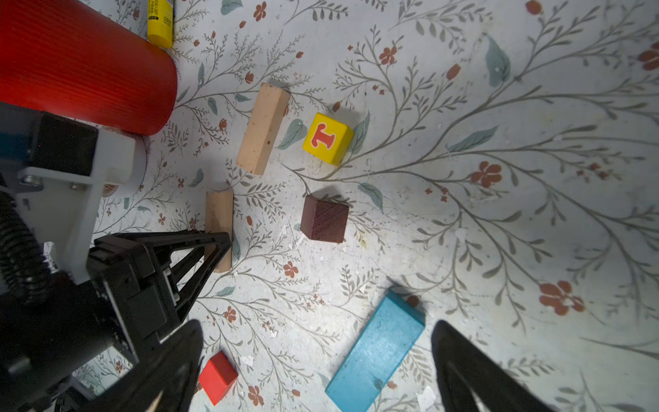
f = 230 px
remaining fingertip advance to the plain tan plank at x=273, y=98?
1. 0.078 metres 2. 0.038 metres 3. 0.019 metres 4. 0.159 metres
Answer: 4. 0.159 metres
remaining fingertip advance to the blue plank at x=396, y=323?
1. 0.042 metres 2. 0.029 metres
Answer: 1. 0.042 metres
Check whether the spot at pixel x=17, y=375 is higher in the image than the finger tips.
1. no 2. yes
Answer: 1. no
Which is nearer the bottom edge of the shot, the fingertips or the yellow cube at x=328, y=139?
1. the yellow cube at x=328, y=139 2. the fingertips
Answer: 2. the fingertips
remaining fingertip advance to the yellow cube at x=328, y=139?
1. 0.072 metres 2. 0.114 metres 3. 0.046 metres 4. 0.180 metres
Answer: 2. 0.114 metres
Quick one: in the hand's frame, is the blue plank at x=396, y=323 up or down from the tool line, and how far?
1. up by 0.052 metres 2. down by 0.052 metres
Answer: 2. down by 0.052 metres
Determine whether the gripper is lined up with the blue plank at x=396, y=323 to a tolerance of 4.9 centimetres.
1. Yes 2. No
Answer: 2. No
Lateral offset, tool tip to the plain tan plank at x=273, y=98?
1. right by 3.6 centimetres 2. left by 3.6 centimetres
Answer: 2. left by 3.6 centimetres
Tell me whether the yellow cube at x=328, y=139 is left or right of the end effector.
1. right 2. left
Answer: 1. right
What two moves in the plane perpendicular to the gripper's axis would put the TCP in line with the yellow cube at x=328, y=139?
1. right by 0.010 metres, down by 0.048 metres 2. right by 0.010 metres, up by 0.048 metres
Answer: 2. right by 0.010 metres, up by 0.048 metres
